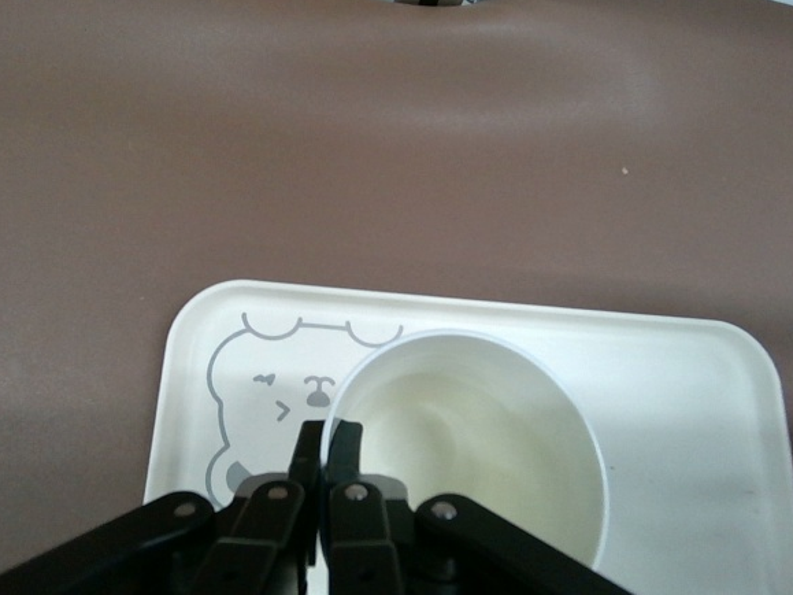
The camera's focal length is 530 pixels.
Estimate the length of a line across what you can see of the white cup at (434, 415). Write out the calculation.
Actual size ≈ 8.0 cm
Opposite edges: (341, 385), (605, 472)
Size in the image = √((605 − 341)² + (472 − 385)²) = 278 px
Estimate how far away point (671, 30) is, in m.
0.343
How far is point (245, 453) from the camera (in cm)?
23.8
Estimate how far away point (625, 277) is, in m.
0.292
